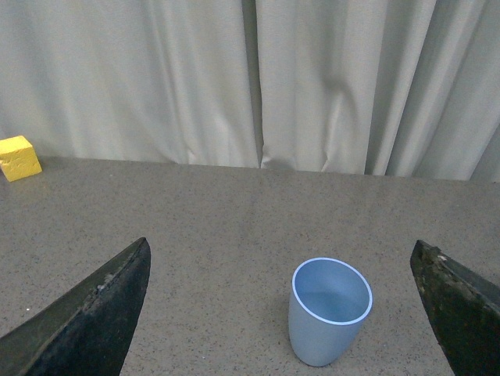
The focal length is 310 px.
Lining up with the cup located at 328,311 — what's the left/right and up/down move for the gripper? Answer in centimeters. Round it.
right: 8 centimeters / down: 23 centimeters
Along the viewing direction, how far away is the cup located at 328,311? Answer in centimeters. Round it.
roughly 36 centimeters
